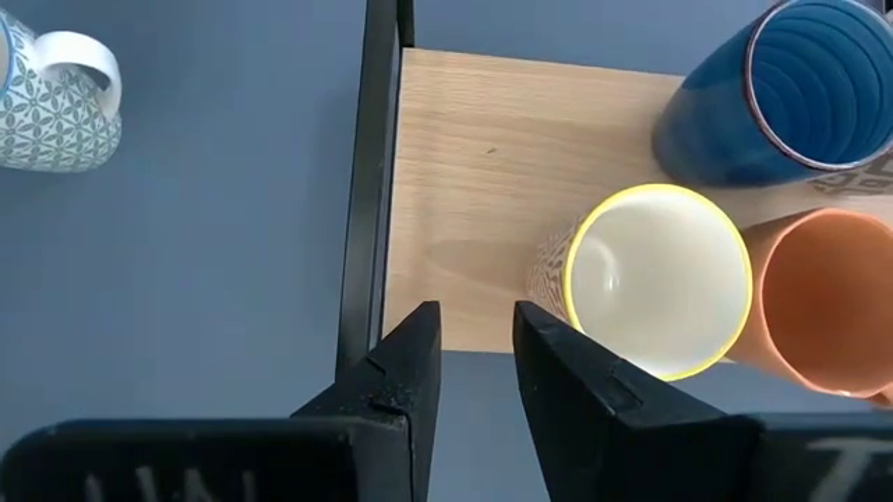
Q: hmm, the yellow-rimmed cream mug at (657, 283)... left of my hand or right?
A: Right.
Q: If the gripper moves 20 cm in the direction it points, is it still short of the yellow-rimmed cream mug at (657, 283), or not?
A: No.
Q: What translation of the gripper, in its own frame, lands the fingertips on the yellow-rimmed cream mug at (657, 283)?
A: Right: 10.7 cm, then down: 4.8 cm, then forward: 13.1 cm.
